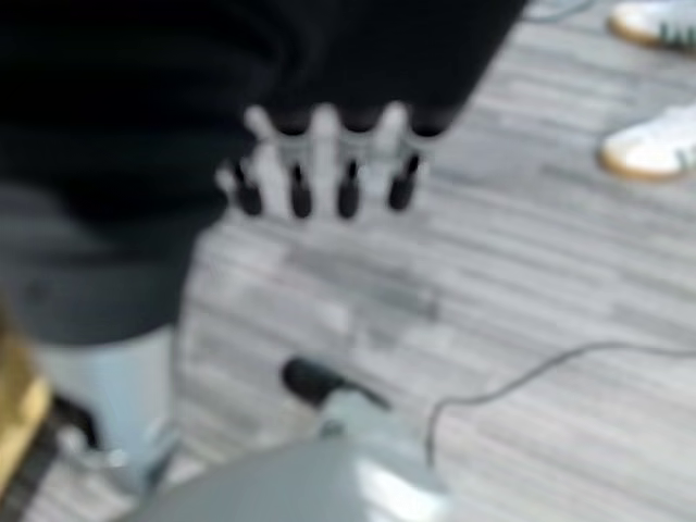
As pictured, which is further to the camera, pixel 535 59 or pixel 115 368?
pixel 535 59

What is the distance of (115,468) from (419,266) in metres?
0.532

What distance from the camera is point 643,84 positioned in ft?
2.603

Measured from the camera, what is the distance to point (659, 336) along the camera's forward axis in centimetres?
55.6

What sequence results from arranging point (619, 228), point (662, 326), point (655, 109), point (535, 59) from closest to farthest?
point (662, 326) → point (619, 228) → point (655, 109) → point (535, 59)

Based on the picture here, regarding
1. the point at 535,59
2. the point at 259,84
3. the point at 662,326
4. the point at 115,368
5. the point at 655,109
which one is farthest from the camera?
the point at 535,59

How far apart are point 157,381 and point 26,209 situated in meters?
0.135

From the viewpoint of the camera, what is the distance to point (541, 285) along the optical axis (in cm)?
61.0

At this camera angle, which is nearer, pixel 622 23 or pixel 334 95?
pixel 334 95

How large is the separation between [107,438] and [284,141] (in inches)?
9.30

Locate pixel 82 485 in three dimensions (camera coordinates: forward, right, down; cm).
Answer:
(54.5, -39.7, 33.2)

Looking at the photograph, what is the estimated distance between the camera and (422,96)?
0.116 m

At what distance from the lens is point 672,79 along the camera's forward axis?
0.790 meters

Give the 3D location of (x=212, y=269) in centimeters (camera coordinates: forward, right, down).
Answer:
(68.4, -23.7, -1.7)

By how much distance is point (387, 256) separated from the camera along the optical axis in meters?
0.663

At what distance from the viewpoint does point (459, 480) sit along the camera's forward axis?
1.654 ft

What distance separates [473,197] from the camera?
2.301 feet

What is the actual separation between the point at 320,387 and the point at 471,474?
254 millimetres

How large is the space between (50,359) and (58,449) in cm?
54.7

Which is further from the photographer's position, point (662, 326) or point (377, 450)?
point (662, 326)

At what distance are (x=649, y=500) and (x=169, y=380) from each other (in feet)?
2.133

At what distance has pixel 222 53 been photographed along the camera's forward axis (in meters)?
0.072

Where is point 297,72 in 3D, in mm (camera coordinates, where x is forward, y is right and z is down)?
(90, -9, -54)
